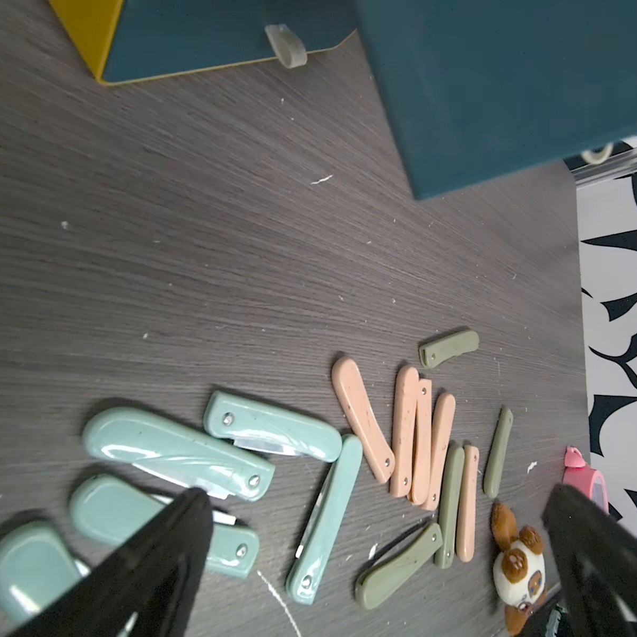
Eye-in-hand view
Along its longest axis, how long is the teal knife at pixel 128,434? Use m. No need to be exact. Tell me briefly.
It's 0.10 meters long.

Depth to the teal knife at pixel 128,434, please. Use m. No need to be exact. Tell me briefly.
Approximately 0.16 meters.

